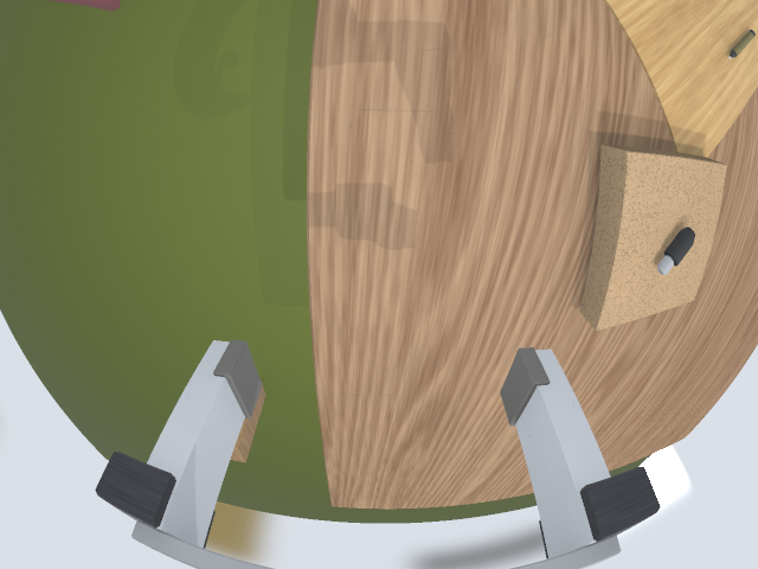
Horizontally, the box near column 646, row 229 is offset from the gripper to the right.
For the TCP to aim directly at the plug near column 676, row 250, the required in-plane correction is 216mm to the right and 30mm up.
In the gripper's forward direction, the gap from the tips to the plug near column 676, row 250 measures 67mm.
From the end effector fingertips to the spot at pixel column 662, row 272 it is 218mm.
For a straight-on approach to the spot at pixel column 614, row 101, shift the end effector 157mm to the right and 120mm up.
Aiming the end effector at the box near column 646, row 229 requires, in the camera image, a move up.
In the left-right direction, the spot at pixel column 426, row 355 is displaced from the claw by 36mm to the right.
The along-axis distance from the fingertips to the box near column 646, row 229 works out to 78mm.
